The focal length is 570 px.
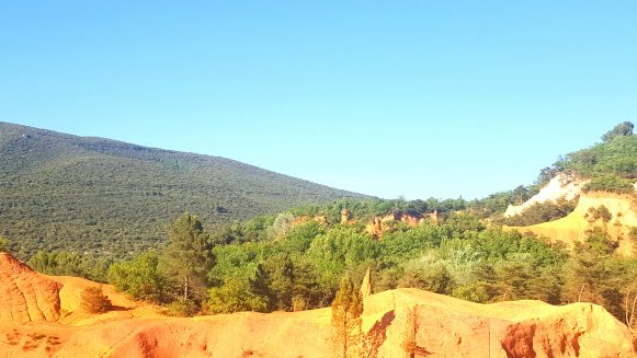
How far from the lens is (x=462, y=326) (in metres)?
28.6

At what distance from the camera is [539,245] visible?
3190 inches

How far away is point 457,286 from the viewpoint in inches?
2305

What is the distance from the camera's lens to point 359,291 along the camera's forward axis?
1126 inches

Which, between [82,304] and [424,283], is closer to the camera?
[82,304]

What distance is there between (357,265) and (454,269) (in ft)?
37.2

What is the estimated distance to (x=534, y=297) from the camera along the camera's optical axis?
51066 millimetres

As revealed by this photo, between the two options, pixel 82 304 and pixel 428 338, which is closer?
pixel 428 338

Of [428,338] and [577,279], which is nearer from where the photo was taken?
[428,338]

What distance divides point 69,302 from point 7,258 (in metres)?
5.87

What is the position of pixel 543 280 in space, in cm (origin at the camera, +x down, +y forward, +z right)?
(865, 5150, 1859)

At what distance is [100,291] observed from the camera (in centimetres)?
3673

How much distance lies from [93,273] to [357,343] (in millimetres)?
38102

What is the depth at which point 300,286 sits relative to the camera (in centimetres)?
5033

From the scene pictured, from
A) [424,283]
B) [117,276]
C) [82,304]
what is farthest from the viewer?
[424,283]

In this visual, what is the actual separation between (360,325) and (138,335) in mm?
11511

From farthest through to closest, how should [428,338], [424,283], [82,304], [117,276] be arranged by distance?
[424,283] > [117,276] > [82,304] > [428,338]

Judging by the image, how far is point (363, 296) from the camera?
106 feet

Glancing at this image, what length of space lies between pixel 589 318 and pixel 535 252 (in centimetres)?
4805

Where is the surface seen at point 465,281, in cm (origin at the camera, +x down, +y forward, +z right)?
(1048, 6054, 1448)

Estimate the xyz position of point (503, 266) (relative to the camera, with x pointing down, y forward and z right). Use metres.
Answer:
(8.55, 58.55, 17.56)

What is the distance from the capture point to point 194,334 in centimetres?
3027

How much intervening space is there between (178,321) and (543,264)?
52902mm
